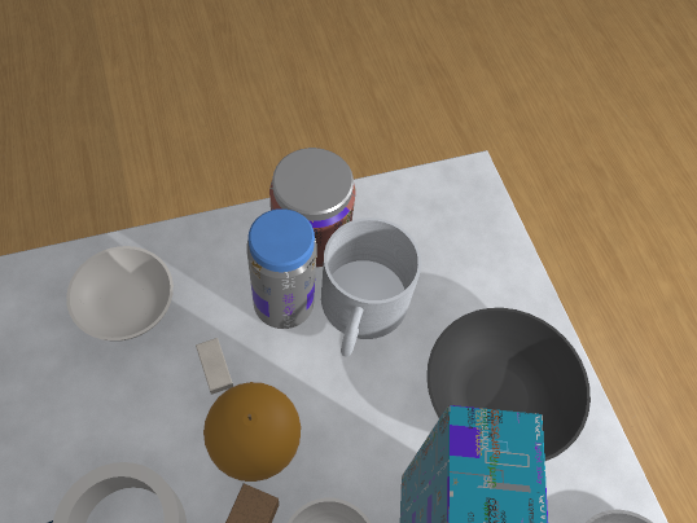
Prompt: How far is the bowl near [512, 372] from me, looking through this camera?
Response: 680 millimetres.

Prompt: How far back from the lens is the block near [214, 365]?
Response: 653 millimetres.

Prompt: What's the spatial distance between the block near [214, 365] and the jar near [281, 267]?
Response: 141 millimetres.

Prompt: Which sits closer to the camera, the jar near [281, 267] or pixel [645, 396], in this frame?
Response: The jar near [281, 267].

Prompt: Pixel [148, 394] or pixel [8, 237], which one's closer?
Response: Pixel [148, 394].

